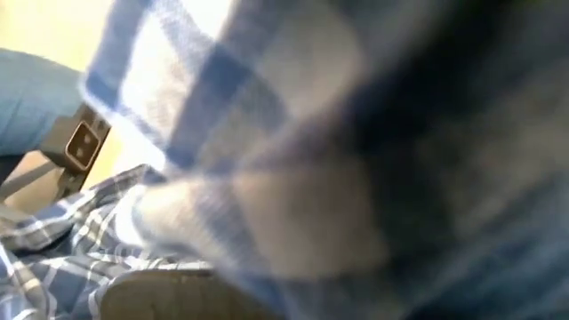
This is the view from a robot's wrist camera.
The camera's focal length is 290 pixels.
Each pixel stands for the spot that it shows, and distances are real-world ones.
Straight-line distance, point <33, 166> to point <63, 174>? Roughly is fine.

55mm

Straight-line distance, point <56, 154> to point <123, 164>? Roughly is fine.

68mm

Straight-line distance, point <43, 151> to point <71, 142>? Roughly is fine.

31mm

